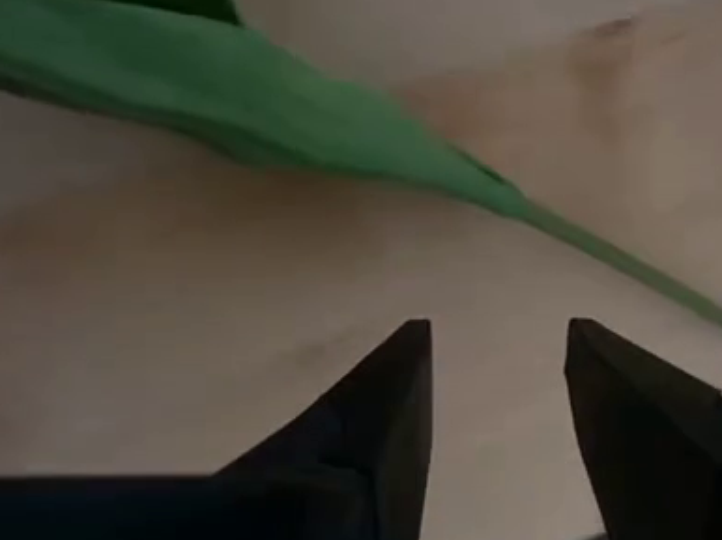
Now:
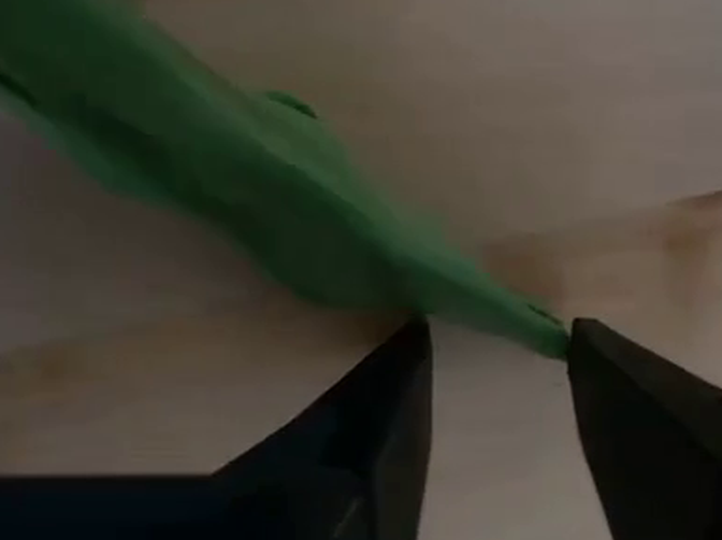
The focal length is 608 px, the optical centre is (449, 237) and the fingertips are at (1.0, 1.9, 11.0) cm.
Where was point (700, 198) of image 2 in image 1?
[602, 22]
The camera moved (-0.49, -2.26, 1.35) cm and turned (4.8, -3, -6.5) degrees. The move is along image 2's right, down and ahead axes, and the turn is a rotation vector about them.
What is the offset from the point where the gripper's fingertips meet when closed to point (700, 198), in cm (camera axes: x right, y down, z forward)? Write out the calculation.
Match in image 1: (602, 22)
Lens distortion: small
With the camera's turn undone = (602, 22) rotated by (-4.8, 3, 6.5) degrees = (653, 95)
Parallax in y = 95 - 198 = -103 px
Pixels from centre = 95 - 237 = -142 px
Depth = (focal length * move down - pixels from centre * move ahead) / parallax = (608 * (-2.26) - (-142) * 1.35) / (-103) = (-1374.08 - (-191.7)) / (-103) = -1182.38 / (-103) = 11.5 cm
Right of the camera = (x - centre x) * depth / focal length = (700 - 449) * 11.5 / 608 = 4.7 cm
Down from the camera = (y - centre y) * depth / focal length = (198 - 237) * 11.5 / 608 = -0.7 cm
Offset = (right, down, depth) - fingertips = (4.7, -0.7, 11.5) - (1.0, 1.9, 11.0) = (3.7, -2.6, 0.5) cm
Would the fingertips close on that exact spot? no
